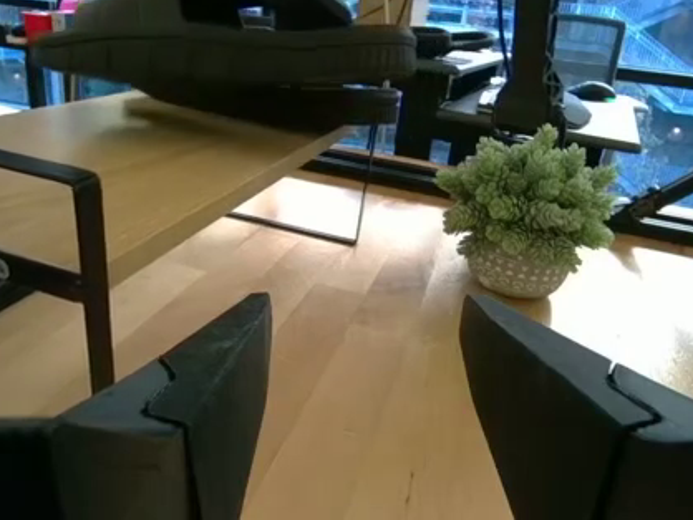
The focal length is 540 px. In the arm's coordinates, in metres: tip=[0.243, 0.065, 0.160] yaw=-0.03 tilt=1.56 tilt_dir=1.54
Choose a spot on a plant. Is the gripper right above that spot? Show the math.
Plant: pixel (533, 207)
Spot straight below the gripper: below the image
Gap right in the image ≈ 0.170 m
Gap up in the image ≈ 0.321 m
Image right, in the arm's axes = (cos(yaw), sin(yaw)) = (cos(-0.03), sin(-0.03)) = (1.000, -0.030)
Image up, in the arm's axes = (-sin(yaw), cos(yaw)) = (0.030, 1.000)
Move = gap right × image right + gap up × image up = 0.170 × (1.000, -0.030) + 0.321 × (0.030, 1.000) = (0.180, 0.316) m
New position = tip + move = (0.243, 0.065) + (0.180, 0.316) = (0.423, 0.381) m
Length of the move = √(0.180² + 0.316²) = 0.364 m
Lined up (within 0.02 m)? 0.364 ≥ 0.02, so no
